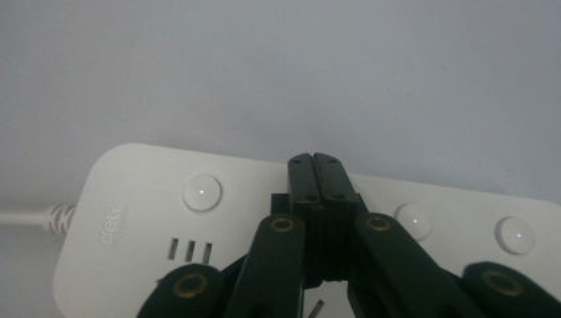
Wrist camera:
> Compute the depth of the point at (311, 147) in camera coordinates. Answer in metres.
0.154
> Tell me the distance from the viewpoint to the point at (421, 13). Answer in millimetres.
188
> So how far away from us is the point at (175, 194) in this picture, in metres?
0.112
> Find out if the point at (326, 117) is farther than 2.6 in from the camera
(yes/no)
yes
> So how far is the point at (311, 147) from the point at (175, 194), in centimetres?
7.4
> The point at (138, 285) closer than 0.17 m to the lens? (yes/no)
yes
